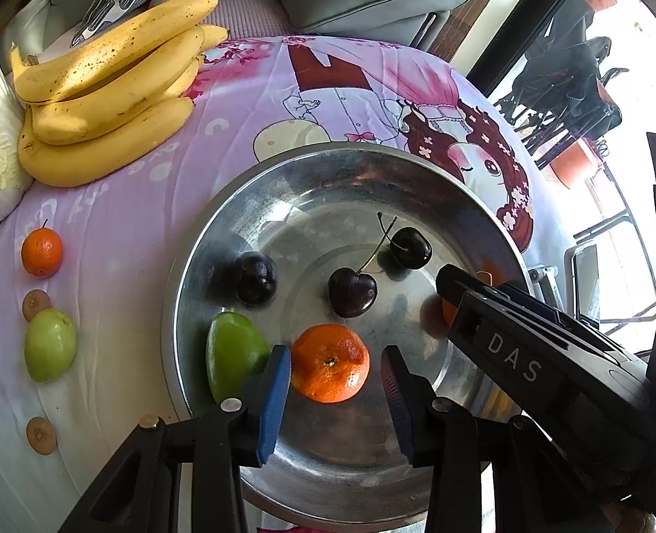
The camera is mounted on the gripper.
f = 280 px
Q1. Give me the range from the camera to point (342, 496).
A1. approximately 0.115m

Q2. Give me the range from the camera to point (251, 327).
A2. approximately 0.131m

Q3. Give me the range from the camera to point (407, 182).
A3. approximately 0.188m

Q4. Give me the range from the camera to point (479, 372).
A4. approximately 0.167m

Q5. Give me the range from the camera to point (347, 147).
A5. approximately 0.169m

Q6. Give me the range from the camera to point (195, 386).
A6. approximately 0.114m

